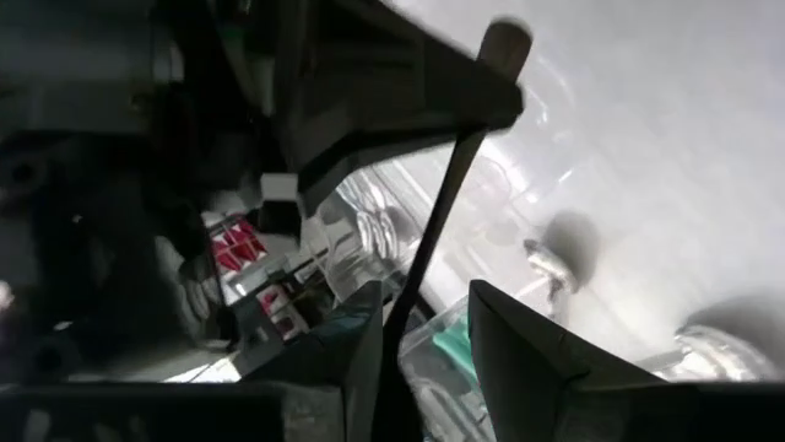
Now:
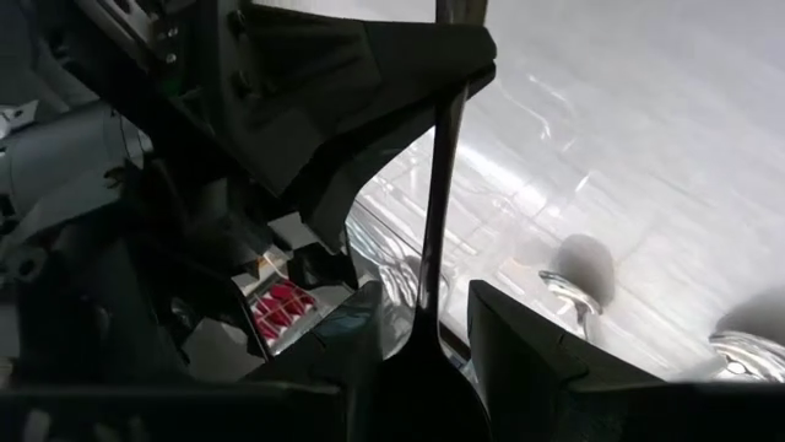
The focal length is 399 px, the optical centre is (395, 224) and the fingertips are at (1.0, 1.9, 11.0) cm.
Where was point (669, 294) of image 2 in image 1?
[649, 281]
